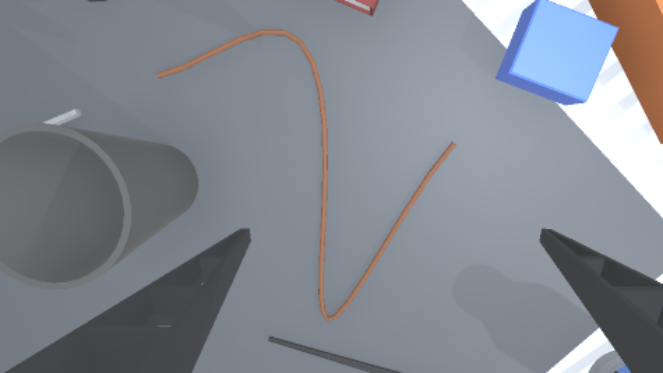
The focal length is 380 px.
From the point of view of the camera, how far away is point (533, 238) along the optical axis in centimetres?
23.2

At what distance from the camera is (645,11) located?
178 mm

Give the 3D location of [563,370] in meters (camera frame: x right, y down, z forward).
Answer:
(0.153, 0.121, 0.243)

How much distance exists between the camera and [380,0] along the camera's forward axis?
222mm

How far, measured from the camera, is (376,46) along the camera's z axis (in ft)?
0.740

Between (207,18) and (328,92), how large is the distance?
0.276 feet

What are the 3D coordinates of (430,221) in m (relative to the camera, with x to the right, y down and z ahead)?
(0.063, 0.021, 0.237)

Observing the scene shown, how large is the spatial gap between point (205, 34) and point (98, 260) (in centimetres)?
13.8

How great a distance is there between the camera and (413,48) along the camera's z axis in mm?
224

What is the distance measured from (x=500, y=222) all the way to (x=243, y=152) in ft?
0.543

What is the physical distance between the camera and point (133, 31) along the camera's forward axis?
23.9 centimetres

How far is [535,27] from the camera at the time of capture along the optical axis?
0.193 meters

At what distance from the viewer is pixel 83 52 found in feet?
0.799
